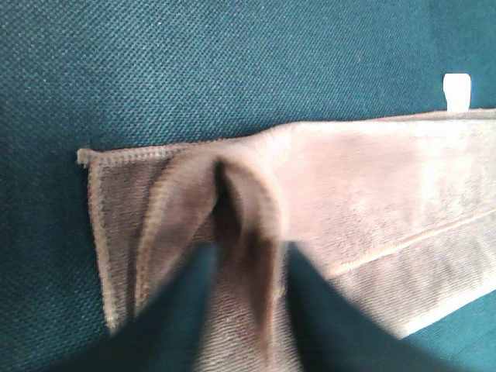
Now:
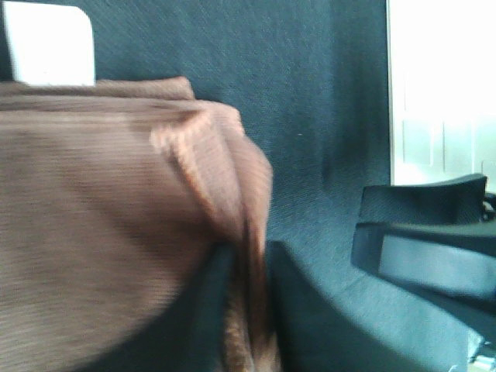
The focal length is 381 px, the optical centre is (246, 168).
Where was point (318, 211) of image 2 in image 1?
out of view
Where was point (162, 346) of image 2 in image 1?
on the gripper
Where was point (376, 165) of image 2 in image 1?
out of view
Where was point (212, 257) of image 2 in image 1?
on the gripper
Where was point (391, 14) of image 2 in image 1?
out of view
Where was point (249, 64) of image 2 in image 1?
out of view
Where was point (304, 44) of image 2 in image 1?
out of view
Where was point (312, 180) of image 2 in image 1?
out of view
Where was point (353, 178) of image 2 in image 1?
out of view
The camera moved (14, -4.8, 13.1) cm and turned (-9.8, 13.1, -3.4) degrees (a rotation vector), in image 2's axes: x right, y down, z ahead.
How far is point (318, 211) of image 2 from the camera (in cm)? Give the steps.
Match in image 1: out of view, so can't triangulate
Depth by eye ≈ 28.6 cm
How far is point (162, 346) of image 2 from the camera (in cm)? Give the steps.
Match in image 1: it moves with the camera, so can't triangulate
Depth by eye ≈ 6.6 cm
